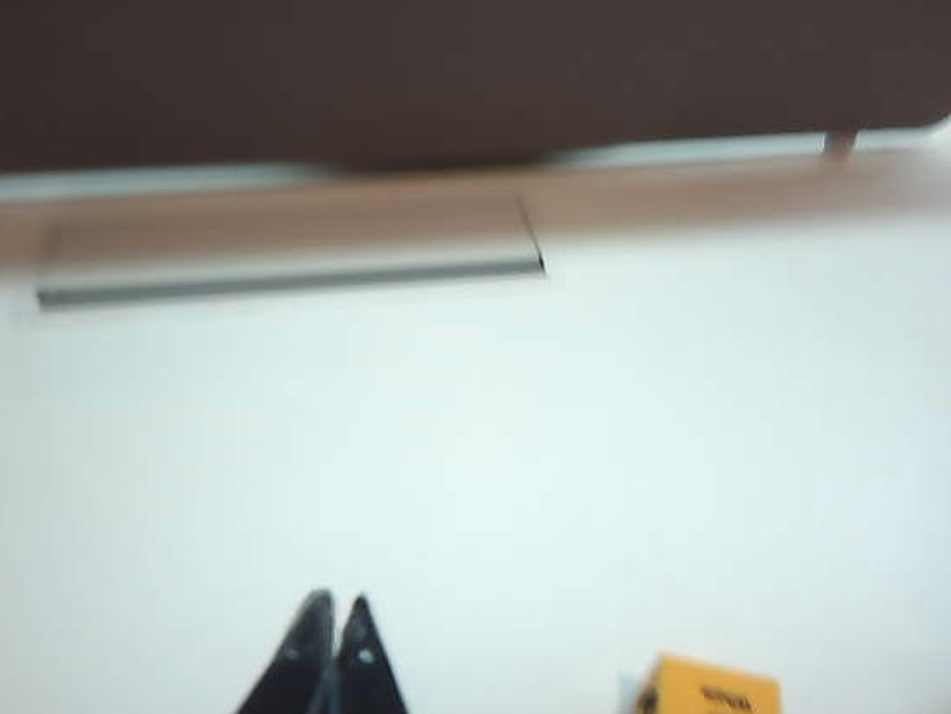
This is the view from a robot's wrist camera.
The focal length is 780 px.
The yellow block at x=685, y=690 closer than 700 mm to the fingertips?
Yes
